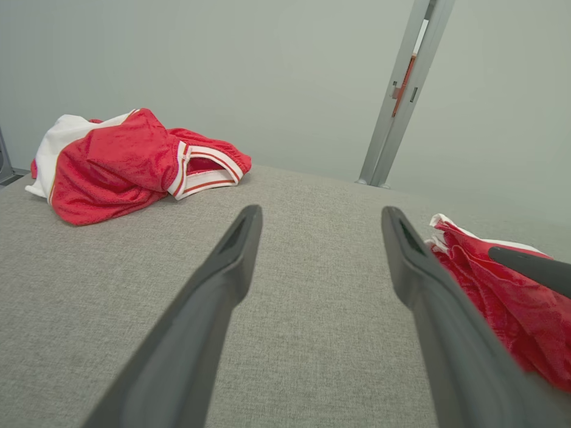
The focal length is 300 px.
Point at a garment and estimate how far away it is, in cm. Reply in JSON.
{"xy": [110, 164], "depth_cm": 28.0}
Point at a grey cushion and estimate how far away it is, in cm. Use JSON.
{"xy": [48, 293], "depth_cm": 21.4}
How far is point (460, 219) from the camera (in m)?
0.443
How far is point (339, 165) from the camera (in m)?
0.788
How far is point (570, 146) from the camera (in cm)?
75.4
